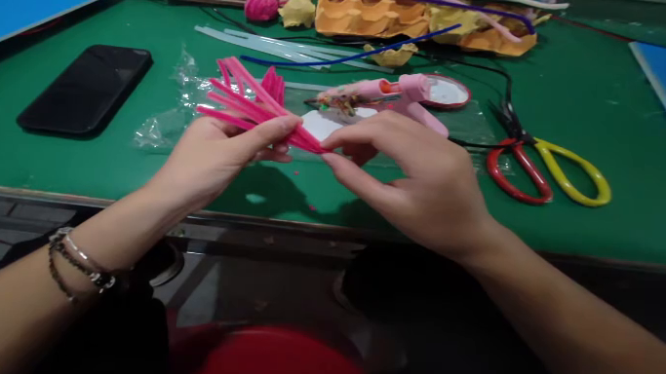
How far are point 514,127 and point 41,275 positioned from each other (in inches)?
17.31

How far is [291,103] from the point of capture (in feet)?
1.07

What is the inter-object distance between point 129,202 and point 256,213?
0.11 meters

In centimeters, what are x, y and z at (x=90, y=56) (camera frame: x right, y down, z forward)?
(-27.6, -19.3, 27.3)

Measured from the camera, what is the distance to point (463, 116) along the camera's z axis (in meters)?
0.38

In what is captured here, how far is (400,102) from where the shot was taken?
0.926 feet

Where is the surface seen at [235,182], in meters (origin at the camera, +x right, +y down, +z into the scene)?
(-0.088, -0.003, 0.277)

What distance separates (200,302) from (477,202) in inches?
34.55

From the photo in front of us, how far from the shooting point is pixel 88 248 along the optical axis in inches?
6.74

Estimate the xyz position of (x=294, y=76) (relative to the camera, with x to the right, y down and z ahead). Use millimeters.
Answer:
(-43, -180, 357)

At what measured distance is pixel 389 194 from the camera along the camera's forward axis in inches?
7.50

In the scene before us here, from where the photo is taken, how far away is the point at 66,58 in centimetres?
26.5

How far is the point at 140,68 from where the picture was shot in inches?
11.20

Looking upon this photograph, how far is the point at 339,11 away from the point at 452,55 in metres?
0.17

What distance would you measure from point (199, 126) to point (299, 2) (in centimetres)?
32.7

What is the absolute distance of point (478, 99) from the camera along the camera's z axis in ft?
1.29

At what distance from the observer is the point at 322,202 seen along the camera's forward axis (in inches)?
11.04
